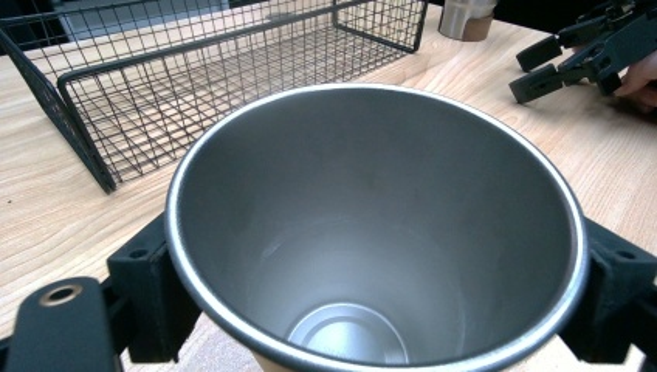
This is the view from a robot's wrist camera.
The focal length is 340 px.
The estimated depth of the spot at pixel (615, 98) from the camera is 0.344m.
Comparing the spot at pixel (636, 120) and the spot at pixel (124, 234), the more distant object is the spot at pixel (636, 120).
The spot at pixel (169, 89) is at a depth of 0.335m.
